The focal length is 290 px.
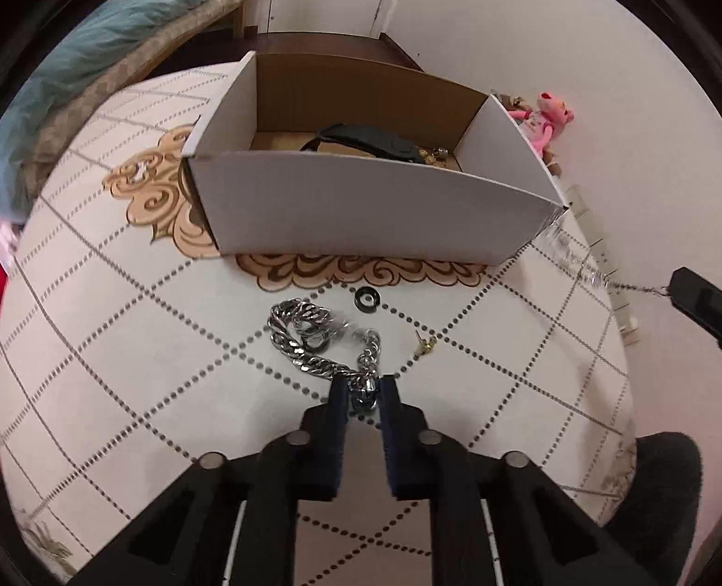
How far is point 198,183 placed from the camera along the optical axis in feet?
0.30

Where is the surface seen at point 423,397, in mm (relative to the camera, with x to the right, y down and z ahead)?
(32, 53, 134)

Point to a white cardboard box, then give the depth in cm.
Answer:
(368,212), 12.2 cm

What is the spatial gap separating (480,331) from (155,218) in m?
0.21

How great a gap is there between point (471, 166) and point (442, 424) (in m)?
0.19

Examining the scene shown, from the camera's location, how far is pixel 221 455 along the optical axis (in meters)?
0.07

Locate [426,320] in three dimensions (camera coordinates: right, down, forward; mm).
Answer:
(36, 15, 152)

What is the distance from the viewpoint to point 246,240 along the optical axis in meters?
0.13

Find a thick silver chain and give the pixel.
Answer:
(313,342)

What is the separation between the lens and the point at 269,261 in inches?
5.75

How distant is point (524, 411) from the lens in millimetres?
142

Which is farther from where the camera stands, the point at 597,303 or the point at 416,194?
the point at 597,303

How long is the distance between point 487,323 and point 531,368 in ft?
0.15

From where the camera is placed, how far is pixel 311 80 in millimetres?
153

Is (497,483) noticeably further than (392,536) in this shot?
No

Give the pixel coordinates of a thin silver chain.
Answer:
(586, 268)

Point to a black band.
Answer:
(368, 138)

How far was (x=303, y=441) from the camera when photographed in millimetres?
74

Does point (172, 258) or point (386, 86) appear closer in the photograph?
point (172, 258)

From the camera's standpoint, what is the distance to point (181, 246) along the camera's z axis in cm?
13.8

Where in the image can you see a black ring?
(367, 300)

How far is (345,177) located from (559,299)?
19.1 cm
